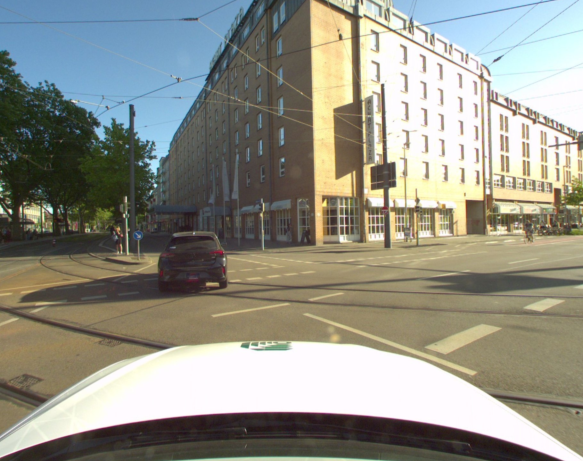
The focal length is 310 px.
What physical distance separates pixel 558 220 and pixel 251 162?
54.0 metres

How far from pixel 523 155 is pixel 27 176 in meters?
67.2

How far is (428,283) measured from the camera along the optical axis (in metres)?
8.35

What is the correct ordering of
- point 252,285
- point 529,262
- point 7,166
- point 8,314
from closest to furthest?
point 8,314 < point 252,285 < point 529,262 < point 7,166

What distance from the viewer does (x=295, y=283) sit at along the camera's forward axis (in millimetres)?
8405

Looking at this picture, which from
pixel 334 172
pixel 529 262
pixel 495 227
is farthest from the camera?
pixel 495 227

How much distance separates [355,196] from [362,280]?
19.2m

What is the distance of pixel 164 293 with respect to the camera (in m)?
6.92

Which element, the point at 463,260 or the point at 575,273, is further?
the point at 463,260

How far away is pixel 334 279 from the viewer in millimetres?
8946

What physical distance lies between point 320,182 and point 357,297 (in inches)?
726

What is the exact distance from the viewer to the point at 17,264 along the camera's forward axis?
15211 mm

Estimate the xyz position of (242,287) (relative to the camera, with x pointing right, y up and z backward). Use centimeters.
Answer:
(-129, -145, -797)

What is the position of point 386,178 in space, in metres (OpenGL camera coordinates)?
(6.82, 3.75, -23.49)

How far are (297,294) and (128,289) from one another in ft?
15.2

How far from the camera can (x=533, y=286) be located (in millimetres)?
7798

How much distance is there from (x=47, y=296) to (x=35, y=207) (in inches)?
2947

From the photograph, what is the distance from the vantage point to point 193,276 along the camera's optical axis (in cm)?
690

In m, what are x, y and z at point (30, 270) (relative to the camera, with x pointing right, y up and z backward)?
(-11.30, -1.71, -12.42)

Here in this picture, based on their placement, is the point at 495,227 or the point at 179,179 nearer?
the point at 495,227

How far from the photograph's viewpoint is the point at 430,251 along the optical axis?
18821 millimetres

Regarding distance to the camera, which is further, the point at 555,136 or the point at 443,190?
the point at 555,136

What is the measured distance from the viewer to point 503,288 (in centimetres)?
753
